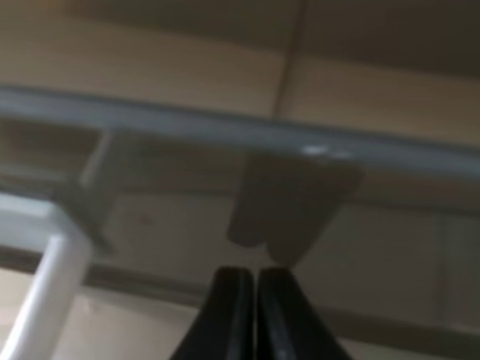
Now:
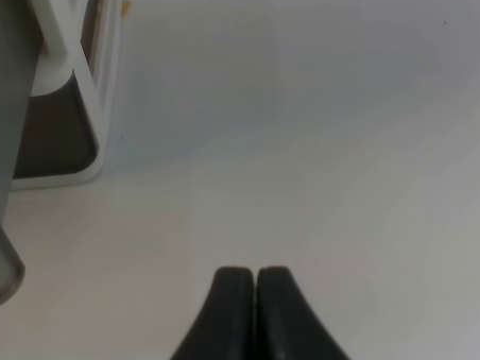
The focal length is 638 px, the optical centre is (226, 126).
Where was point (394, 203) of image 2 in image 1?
out of view
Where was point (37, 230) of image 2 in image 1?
out of view
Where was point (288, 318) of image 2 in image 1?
on the gripper
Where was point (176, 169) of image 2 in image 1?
out of view
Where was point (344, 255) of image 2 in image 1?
out of view
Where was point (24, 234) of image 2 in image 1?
out of view
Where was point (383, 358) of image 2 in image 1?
out of view
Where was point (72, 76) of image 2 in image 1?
out of view
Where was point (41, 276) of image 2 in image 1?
out of view
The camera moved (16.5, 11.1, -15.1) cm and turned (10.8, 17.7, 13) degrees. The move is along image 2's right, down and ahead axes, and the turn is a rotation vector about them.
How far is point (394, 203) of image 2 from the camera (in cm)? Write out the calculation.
In image 1: out of view, so can't triangulate
Estimated depth ≈ 43.3 cm
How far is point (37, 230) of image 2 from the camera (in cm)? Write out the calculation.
In image 1: out of view, so can't triangulate
Estimated depth ≈ 44.2 cm
